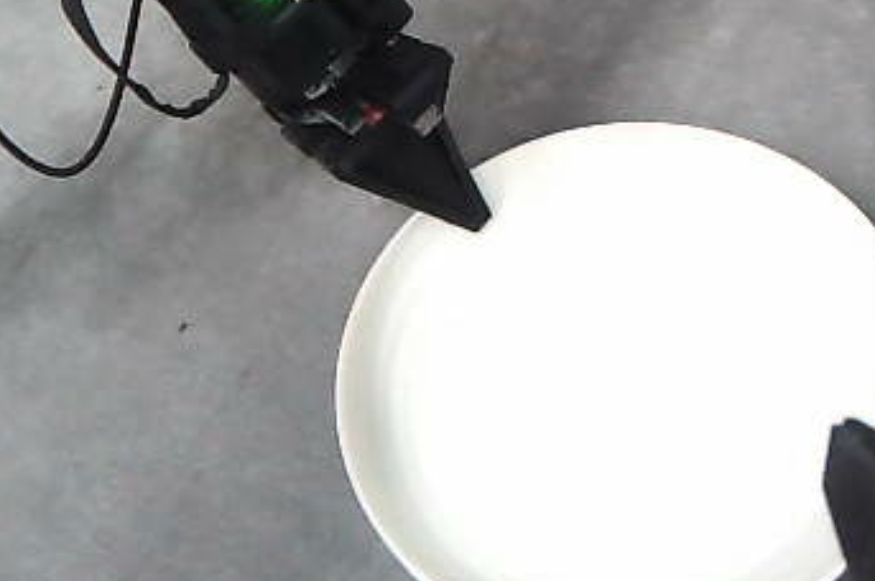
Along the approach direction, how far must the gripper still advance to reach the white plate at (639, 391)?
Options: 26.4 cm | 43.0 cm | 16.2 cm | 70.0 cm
26.4 cm

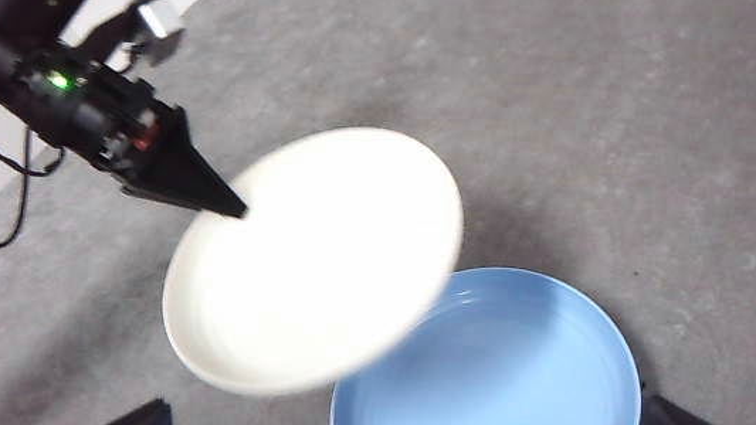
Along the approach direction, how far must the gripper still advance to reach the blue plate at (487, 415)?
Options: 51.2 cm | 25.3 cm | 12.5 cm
25.3 cm

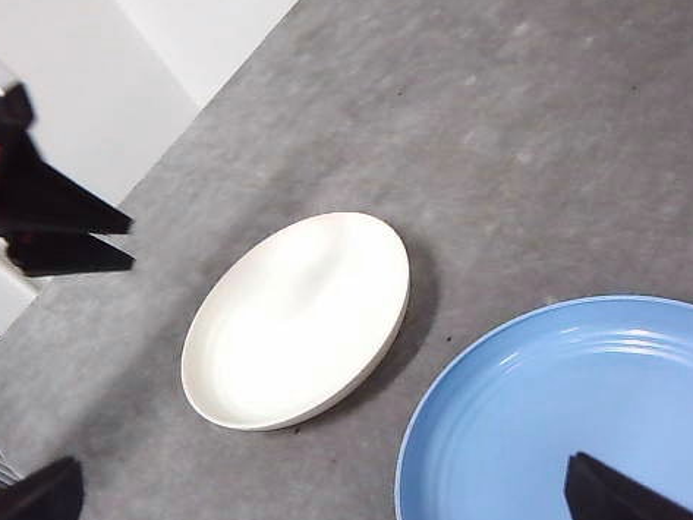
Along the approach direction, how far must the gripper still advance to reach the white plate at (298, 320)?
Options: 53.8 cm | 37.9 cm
37.9 cm

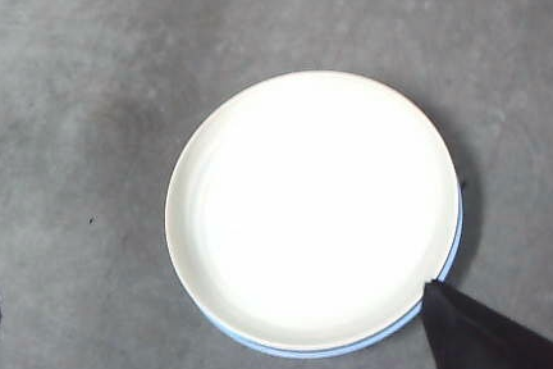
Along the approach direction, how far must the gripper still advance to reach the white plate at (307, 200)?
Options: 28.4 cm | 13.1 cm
28.4 cm

